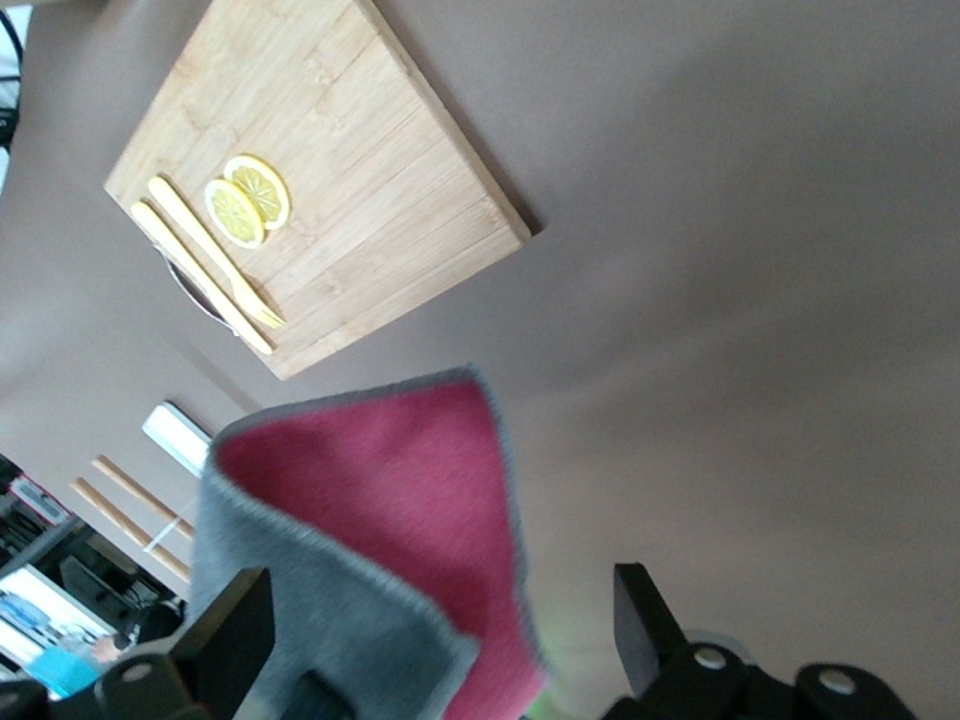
> Is the cloth at (x=398, y=471) further left than the gripper is?
1. No
2. Yes
2
> Would the gripper still be short of the cloth at (x=398, y=471) after advancing 22 cm in the direction it points?
1. No
2. Yes
1
